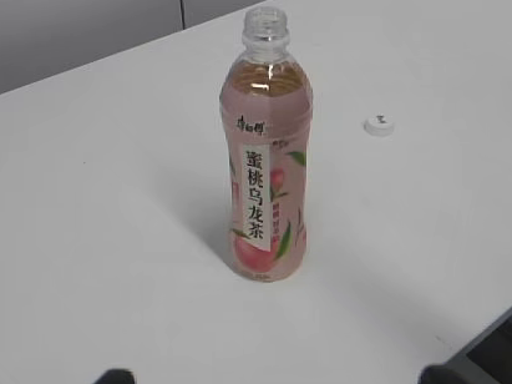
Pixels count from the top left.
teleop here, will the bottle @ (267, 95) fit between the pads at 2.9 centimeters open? No
